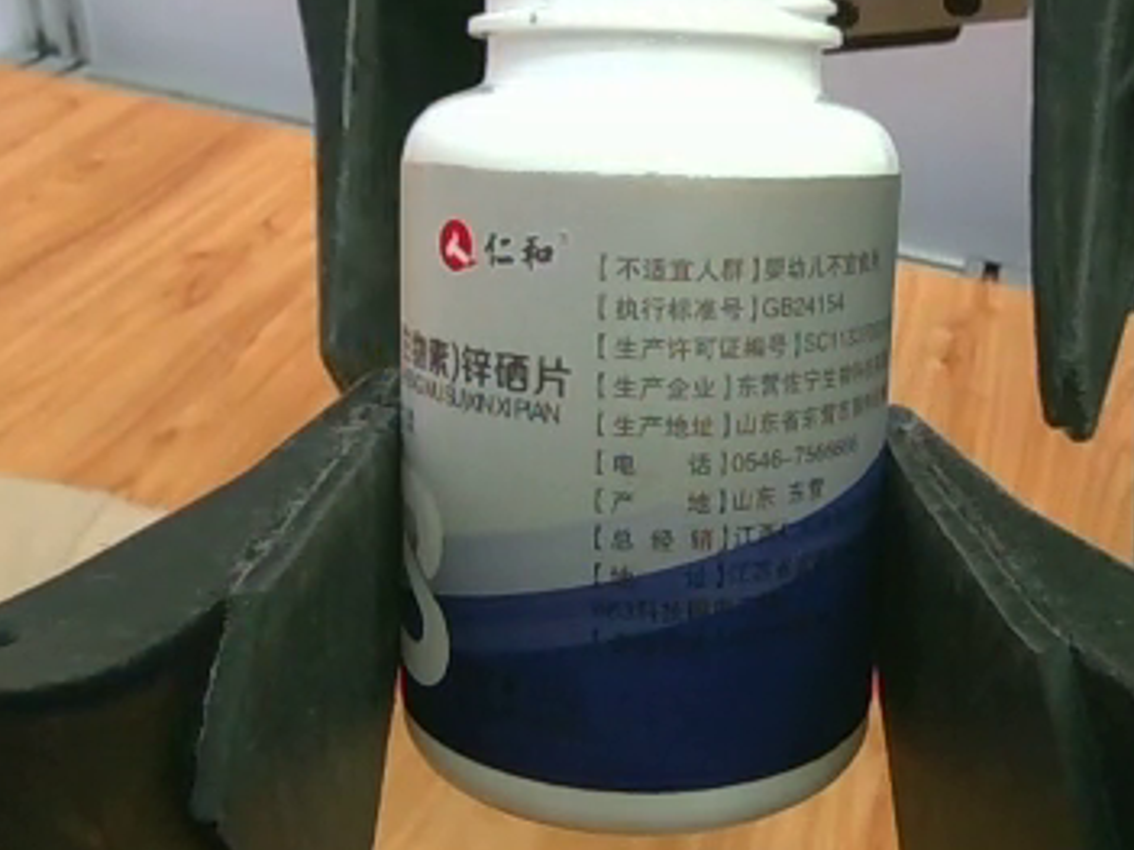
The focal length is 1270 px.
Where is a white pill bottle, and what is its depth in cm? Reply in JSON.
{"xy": [651, 227], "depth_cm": 10.5}
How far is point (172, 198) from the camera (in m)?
0.665
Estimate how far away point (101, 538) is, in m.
0.406
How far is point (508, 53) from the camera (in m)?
0.114
